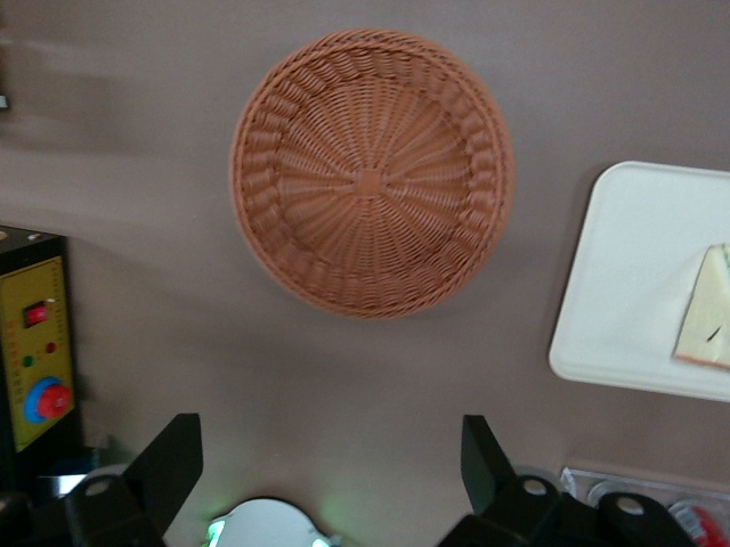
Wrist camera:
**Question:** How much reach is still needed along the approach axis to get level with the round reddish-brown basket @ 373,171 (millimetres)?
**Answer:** 352 millimetres.

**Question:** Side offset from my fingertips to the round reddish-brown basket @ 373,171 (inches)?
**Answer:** Right: 0.8 inches.

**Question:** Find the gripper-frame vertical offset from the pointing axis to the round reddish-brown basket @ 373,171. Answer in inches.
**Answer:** Up: 4.6 inches.

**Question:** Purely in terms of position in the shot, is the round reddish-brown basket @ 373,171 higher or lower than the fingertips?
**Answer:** Higher.

